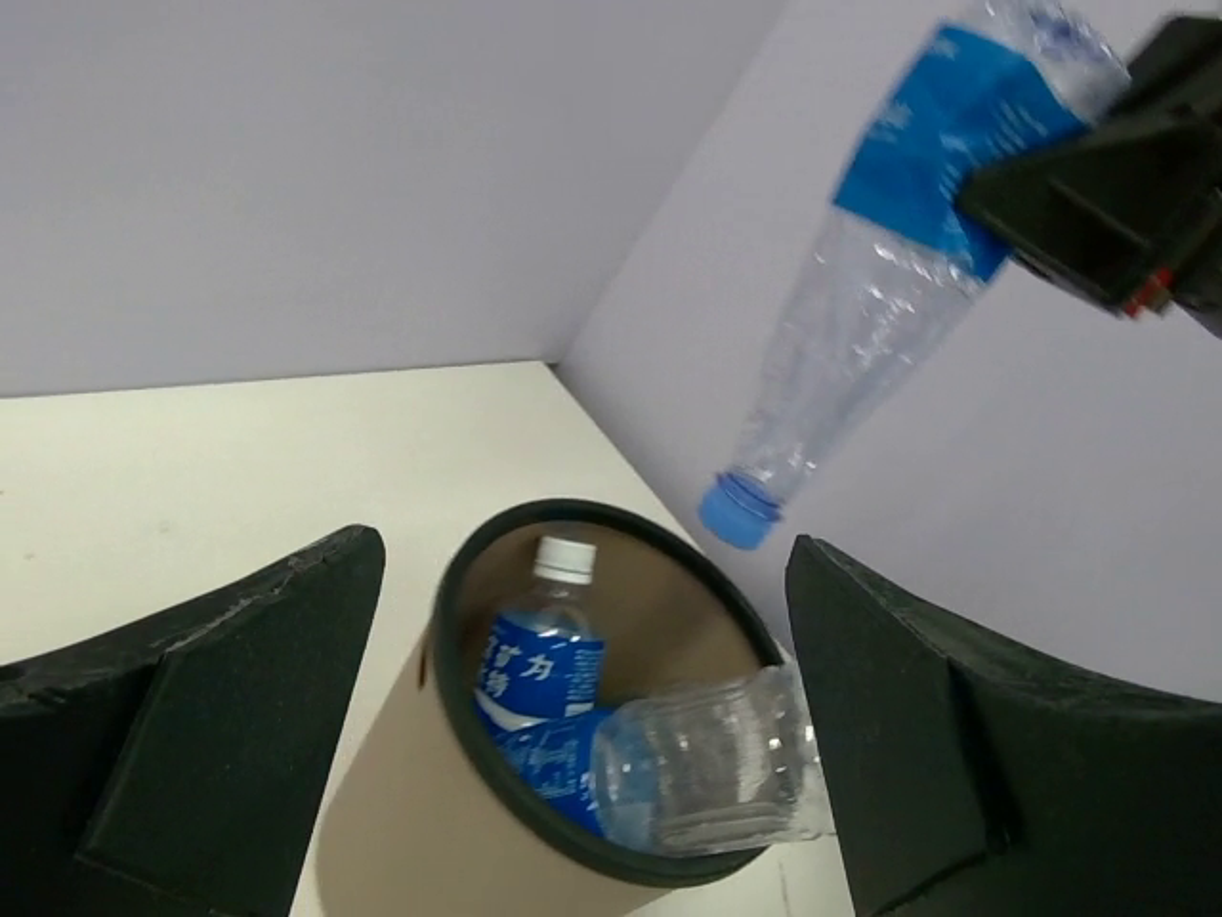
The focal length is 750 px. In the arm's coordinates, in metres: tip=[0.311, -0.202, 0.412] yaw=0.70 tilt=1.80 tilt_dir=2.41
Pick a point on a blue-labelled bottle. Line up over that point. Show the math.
Blue-labelled bottle: pixel (541, 663)
Where the gripper would land: below the image
Gap right in the image ~ 0.075 m
Gap up in the image ~ 0.140 m
Image right, in the arm's axes = (cos(yaw), sin(yaw)) = (cos(0.70), sin(0.70)) = (0.765, 0.644)
Image up, in the arm's axes = (-sin(yaw), cos(yaw)) = (-0.644, 0.765)
Move = gap right * image right + gap up * image up = 0.075 * (0.765, 0.644) + 0.140 * (-0.644, 0.765) = (-0.033, 0.155) m
New position = tip + move = (0.311, -0.202) + (-0.033, 0.155) = (0.278, -0.047) m
Distance to move = sqrt((-0.033)**2 + 0.155**2) = 0.158 m
Lined up to begin with (within 0.02 m)? 0.158 >= 0.02, so no
